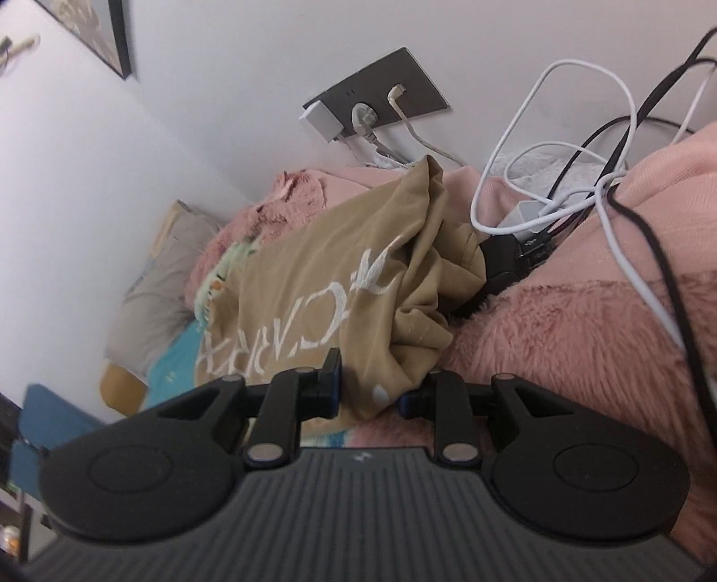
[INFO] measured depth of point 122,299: 45 inches
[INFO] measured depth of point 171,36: 18 inches
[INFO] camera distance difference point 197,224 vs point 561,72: 38 inches
